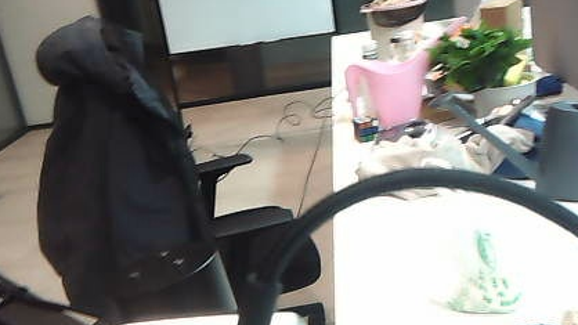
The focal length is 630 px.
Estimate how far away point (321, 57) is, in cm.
472.0
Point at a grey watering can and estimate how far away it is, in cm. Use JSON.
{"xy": [575, 168], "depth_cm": 117.5}
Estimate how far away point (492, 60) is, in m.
1.55
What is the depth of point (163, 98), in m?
1.64
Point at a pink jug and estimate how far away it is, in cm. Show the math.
Pixel: (394, 82)
Edges: (385, 61), (396, 124)
Apparent size = √((396 − 385)² + (124 − 61)²) = 64 px
Physical size ≈ 16.4 cm
Depth = focal length × physical size / apparent size = 630 × 16.4 / 64 = 161.4 cm
